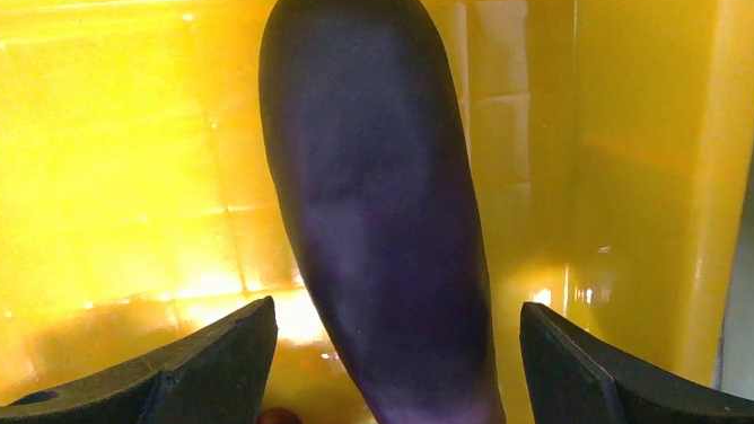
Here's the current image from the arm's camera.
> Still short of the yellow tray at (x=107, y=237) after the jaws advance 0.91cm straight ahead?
yes
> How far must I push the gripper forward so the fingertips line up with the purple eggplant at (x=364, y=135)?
about 0.007m
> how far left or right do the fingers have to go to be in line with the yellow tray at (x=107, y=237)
0.091m left
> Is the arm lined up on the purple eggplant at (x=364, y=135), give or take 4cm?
no
